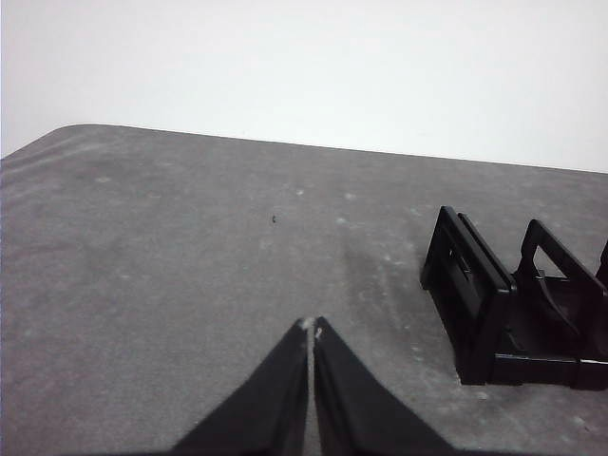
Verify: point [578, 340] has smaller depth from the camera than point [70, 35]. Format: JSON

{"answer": true}

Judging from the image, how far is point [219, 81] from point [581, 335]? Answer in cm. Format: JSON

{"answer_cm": 59.4}

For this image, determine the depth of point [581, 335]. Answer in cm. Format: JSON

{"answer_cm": 29.8}

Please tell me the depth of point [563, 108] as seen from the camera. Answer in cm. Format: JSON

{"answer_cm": 70.5}

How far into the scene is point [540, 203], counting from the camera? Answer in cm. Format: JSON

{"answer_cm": 60.5}

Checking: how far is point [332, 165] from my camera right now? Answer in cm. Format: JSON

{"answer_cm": 65.3}

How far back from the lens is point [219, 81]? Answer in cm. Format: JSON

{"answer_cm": 68.4}

